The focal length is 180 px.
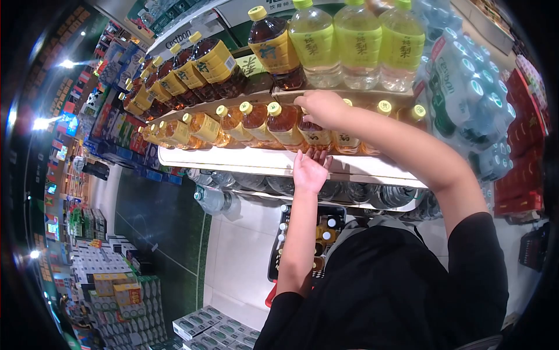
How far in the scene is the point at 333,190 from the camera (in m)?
0.814

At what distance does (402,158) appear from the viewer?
23.2 centimetres

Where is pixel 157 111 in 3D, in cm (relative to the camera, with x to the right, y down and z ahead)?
(-52.4, -27.1, 57.2)

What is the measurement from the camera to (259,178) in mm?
944

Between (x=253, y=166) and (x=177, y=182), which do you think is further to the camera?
(x=177, y=182)

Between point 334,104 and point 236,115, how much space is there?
0.998 feet

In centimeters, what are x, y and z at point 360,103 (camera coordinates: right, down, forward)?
(18.7, -17.8, 38.2)

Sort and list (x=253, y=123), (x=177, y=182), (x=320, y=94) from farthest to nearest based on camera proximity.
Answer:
(x=177, y=182) → (x=253, y=123) → (x=320, y=94)

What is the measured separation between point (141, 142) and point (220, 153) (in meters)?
1.634

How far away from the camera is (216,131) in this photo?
613mm

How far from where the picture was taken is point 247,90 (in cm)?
44.4

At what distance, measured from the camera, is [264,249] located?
156.9 centimetres

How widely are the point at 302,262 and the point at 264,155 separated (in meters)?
0.385

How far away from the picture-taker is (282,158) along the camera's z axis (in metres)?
0.604

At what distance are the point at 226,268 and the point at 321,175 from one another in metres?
1.692

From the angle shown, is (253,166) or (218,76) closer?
(218,76)

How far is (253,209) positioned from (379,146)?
1530 millimetres

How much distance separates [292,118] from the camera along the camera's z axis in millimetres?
426

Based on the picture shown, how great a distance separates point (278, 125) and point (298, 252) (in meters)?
0.312

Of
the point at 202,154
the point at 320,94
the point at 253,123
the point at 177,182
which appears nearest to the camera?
the point at 320,94

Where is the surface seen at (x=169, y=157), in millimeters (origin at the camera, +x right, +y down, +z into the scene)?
(-636, -110, 845)

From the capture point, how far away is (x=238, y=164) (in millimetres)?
663

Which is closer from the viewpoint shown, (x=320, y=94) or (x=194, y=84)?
(x=320, y=94)
